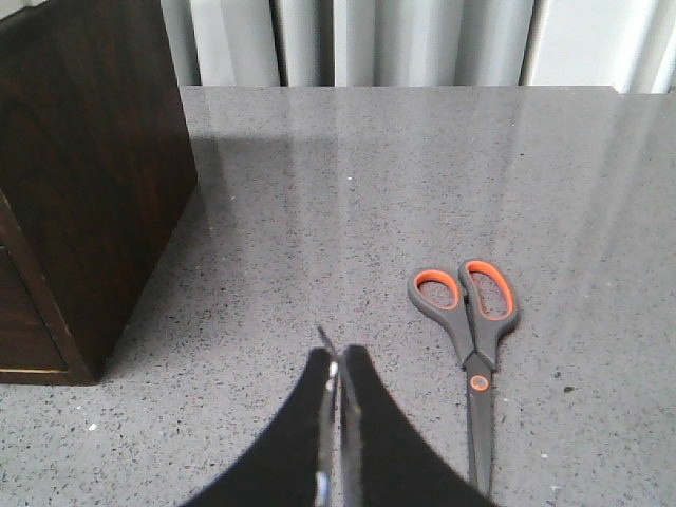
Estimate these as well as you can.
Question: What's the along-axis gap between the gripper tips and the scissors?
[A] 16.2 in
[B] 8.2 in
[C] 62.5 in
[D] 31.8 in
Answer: B

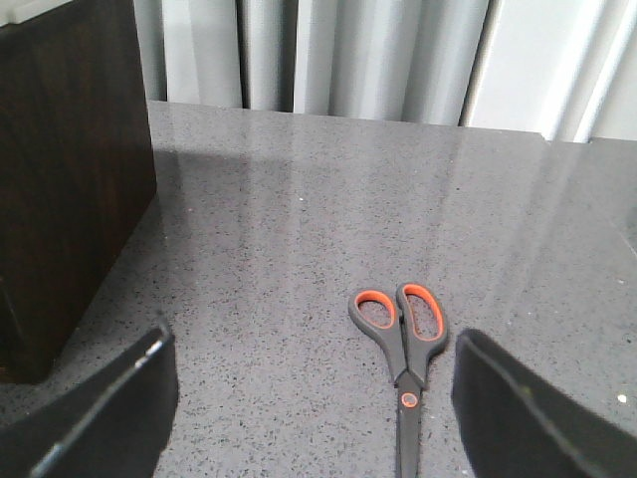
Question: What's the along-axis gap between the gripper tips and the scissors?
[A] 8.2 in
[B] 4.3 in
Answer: A

